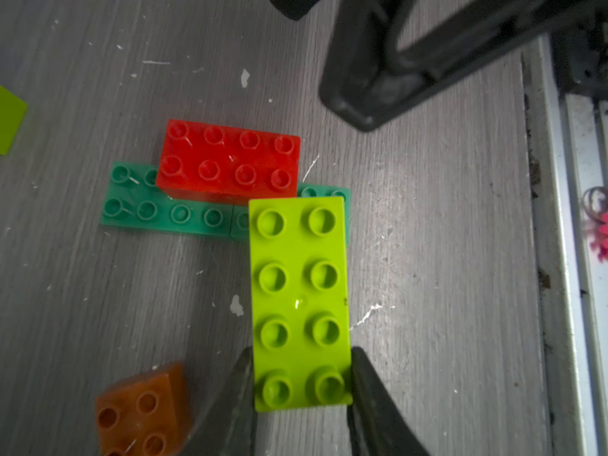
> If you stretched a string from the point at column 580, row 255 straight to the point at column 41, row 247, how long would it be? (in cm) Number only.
34.0
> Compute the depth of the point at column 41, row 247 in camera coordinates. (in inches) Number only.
5.3
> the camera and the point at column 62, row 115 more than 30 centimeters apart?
no
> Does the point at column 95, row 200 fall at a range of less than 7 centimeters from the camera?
no
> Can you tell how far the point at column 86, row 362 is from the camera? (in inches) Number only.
5.1
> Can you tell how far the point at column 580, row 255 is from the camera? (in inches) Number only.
7.2
